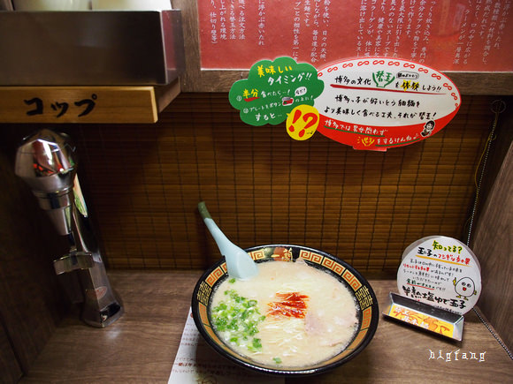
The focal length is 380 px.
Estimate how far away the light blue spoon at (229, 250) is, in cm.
52.6
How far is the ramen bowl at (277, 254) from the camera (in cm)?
46.6
